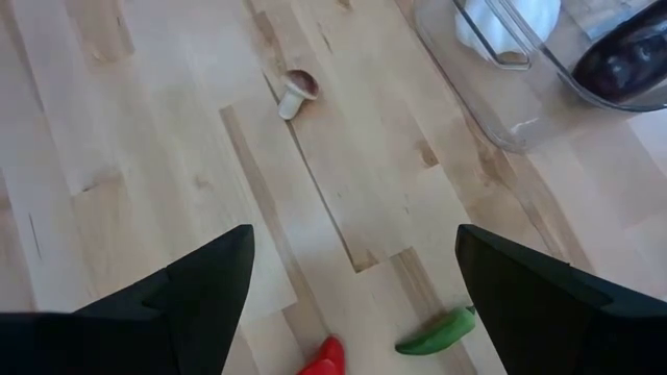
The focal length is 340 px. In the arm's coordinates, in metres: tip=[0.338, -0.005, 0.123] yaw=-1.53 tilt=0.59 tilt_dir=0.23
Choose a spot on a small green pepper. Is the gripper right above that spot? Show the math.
Small green pepper: pixel (443, 328)
Where the gripper would land: (370, 252)
Gap right in the image: about 0.044 m
Gap up in the image: about -0.047 m
Image right, in the arm's axes = (cos(yaw), sin(yaw)) = (cos(-1.53), sin(-1.53)) = (0.041, -0.999)
Image up, in the arm's axes = (-sin(yaw), cos(yaw)) = (0.999, 0.041)
Move = gap right * image right + gap up * image up = 0.044 * (0.041, -0.999) + (-0.047) * (0.999, 0.041) = (-0.045, -0.046) m
Target = tip + move = (0.338, -0.005) + (-0.045, -0.046) = (0.293, -0.051) m
Length of the move = sqrt((-0.045)^2 + (-0.046)^2) = 0.064 m
Lined up (within 0.02 m)? 0.064 >= 0.02, so no
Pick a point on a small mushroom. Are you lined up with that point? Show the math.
Small mushroom: pixel (299, 91)
Where the gripper would land: (370, 252)
Gap right in the image: about -0.047 m
Gap up in the image: about 0.110 m
Image right, in the arm's axes = (cos(yaw), sin(yaw)) = (cos(-1.53), sin(-1.53)) = (0.041, -0.999)
Image up, in the arm's axes = (-sin(yaw), cos(yaw)) = (0.999, 0.041)
Move = gap right * image right + gap up * image up = -0.047 * (0.041, -0.999) + 0.110 * (0.999, 0.041) = (0.108, 0.051) m
Target = tip + move = (0.338, -0.005) + (0.108, 0.051) = (0.446, 0.046) m
Length of the move = sqrt(0.108^2 + 0.051^2) = 0.119 m
Lined up (within 0.02 m)? 0.119 >= 0.02, so no
